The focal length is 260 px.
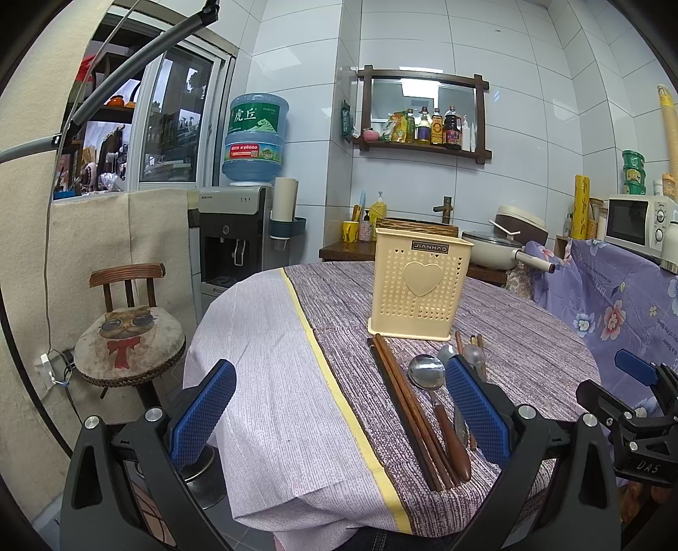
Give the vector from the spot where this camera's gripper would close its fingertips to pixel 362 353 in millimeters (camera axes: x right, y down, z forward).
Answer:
(30, 55, 201)

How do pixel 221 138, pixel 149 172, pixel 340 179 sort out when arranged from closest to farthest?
pixel 149 172 < pixel 221 138 < pixel 340 179

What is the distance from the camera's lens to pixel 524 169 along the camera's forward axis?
3.559 feet

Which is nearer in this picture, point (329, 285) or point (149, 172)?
point (329, 285)

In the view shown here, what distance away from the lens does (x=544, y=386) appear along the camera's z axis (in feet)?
0.80

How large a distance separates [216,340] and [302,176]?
3.037ft

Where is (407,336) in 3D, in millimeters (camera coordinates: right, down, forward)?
(100, 78, 375)

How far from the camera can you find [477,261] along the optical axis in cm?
93.7

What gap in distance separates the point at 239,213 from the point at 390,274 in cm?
72.8

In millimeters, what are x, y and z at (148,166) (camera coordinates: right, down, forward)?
(-724, -446, 706)

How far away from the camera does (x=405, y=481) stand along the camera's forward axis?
0.15 meters

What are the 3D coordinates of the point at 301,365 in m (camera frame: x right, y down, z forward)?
(-0.046, 0.095, 0.296)

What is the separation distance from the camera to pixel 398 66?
3.637 ft

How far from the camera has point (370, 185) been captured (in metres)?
1.37

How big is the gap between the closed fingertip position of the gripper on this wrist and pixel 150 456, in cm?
10.1

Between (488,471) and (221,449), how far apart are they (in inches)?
8.93

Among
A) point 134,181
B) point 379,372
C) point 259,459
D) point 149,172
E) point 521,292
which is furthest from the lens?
point 521,292

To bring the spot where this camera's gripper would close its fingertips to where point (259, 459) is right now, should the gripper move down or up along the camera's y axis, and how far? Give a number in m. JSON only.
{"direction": "down", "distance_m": 0.104}

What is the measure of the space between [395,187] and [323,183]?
483 millimetres

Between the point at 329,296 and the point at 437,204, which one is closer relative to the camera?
the point at 329,296

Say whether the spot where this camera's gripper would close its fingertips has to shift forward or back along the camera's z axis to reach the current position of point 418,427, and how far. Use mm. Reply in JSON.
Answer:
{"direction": "forward", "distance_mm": 73}

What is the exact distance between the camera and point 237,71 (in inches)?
35.61

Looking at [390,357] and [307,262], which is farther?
[307,262]

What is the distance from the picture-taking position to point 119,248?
2.021 ft

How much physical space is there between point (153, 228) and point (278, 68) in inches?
38.05

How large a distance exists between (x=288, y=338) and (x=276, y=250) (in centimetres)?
74.1

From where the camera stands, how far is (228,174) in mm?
924
